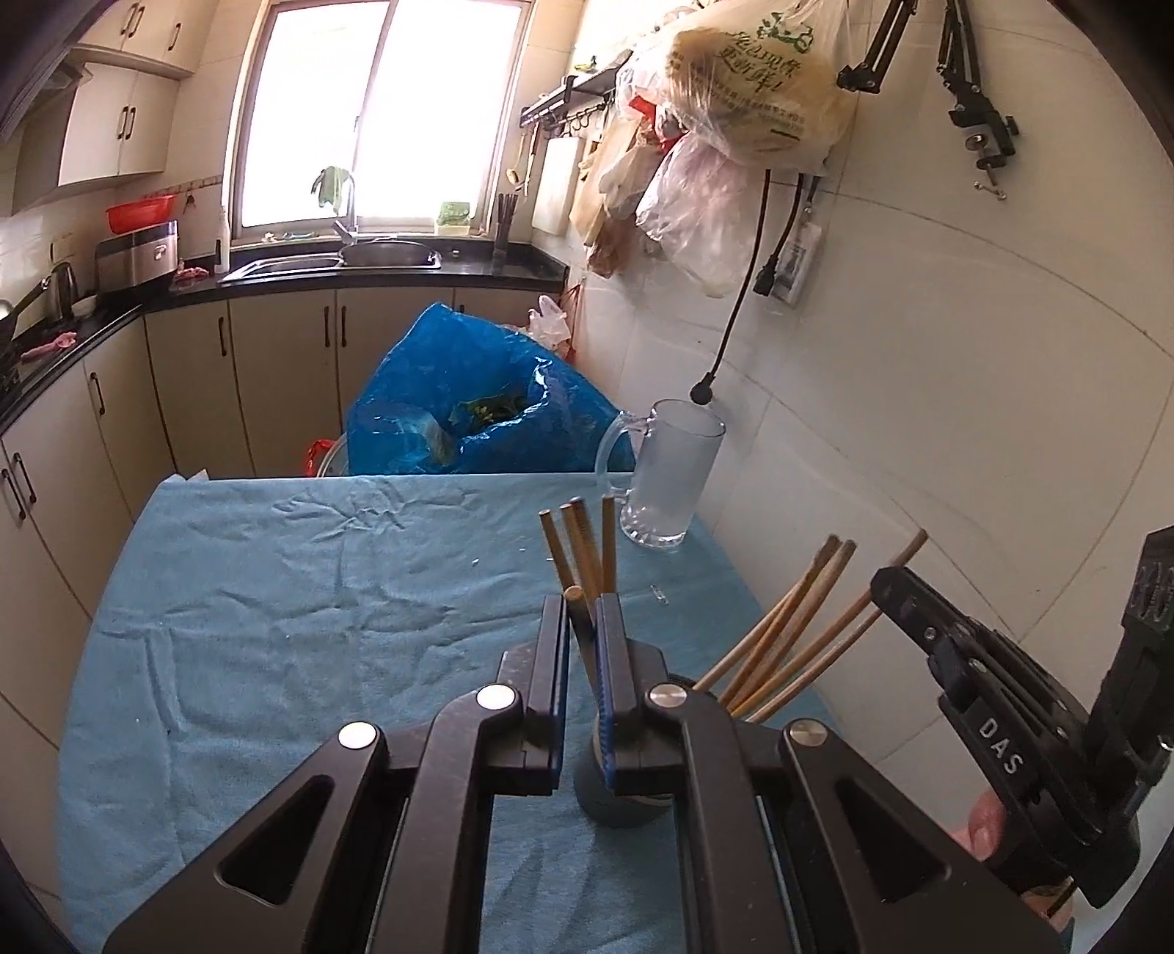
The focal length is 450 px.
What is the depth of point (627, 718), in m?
0.074
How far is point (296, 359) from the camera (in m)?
1.157
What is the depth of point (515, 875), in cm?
20.8
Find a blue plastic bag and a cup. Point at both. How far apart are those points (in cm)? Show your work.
Blue plastic bag: pixel (417, 419), depth: about 70.6 cm
Cup: pixel (682, 435), depth: about 42.8 cm
Difference in the image plane: about 37.6 cm
Depth difference = 70.6 - 42.8 = 27.8 cm
Distance = sqrt(difference in the image plane^2 + depth difference^2) = sqrt(37.6^2 + 27.8^2) = 46.8 cm
